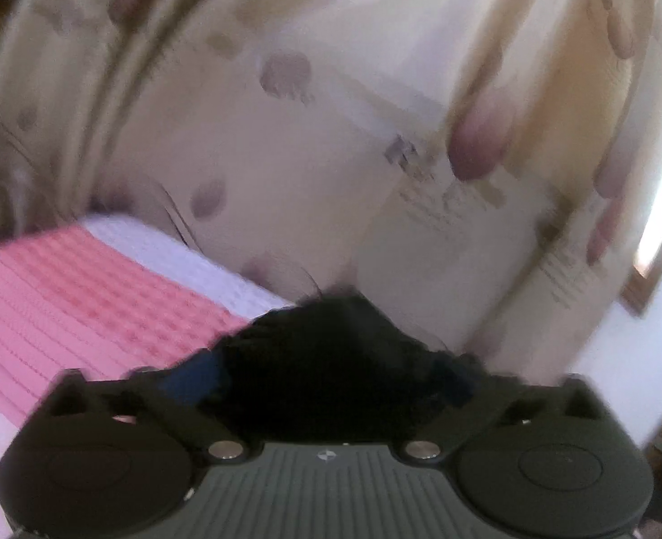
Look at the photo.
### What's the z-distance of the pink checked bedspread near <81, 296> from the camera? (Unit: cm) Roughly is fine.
29

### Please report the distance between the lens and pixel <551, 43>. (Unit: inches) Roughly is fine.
13

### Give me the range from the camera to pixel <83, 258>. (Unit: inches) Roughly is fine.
14

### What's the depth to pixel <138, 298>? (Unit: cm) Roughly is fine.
35

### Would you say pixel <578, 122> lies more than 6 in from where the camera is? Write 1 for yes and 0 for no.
1

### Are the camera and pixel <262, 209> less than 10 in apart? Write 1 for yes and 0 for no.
0

